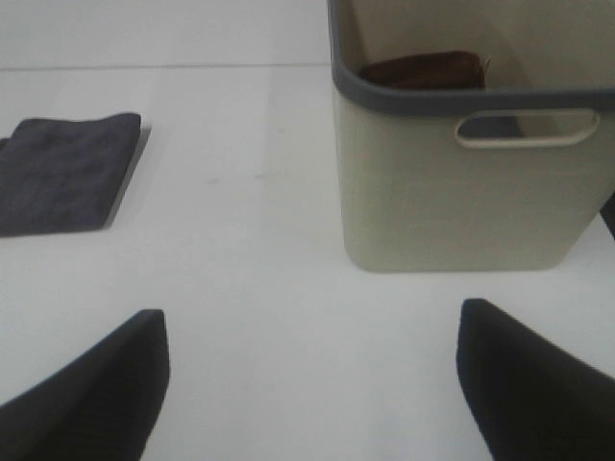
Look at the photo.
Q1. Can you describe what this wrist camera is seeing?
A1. A pale bin with a dark rim and a cut-out handle stands on a white surface, with something dark brown inside it. A dark, flat, square item that looks like folded cloth lies off to the left. Two dark gripper fingers reach in from the bottom corners.

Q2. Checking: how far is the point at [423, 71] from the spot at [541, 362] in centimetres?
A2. Roughly 61.3 centimeters.

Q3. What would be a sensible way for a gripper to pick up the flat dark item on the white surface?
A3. Pinch it gently by one edge with the fingers close to the surface, then lift slowly so that it stays folded.

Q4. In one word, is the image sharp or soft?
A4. Soft

